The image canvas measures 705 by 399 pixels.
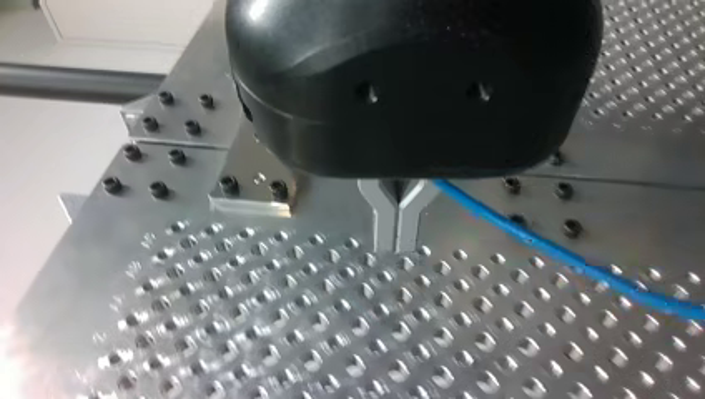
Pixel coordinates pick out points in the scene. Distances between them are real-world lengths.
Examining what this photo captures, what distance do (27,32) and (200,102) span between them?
5.906 ft

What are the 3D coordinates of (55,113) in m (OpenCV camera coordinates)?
(-0.858, -0.288, 1.438)

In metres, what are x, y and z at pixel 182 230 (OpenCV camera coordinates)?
(-0.100, 0.009, 0.288)

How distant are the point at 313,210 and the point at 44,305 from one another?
0.481ft

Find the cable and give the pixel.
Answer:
(564,258)

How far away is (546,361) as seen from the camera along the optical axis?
0.23 m

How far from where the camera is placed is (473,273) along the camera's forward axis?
0.27 m

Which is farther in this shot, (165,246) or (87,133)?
(87,133)

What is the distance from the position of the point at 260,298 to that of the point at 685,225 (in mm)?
242

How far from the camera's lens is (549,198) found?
0.997 ft

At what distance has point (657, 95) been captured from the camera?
0.37 metres

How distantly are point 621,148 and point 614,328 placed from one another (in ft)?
0.46

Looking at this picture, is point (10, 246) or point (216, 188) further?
point (10, 246)

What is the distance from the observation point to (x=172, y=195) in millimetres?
306

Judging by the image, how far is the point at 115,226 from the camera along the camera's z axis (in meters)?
0.29

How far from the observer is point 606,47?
418 mm

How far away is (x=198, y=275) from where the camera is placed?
268 mm
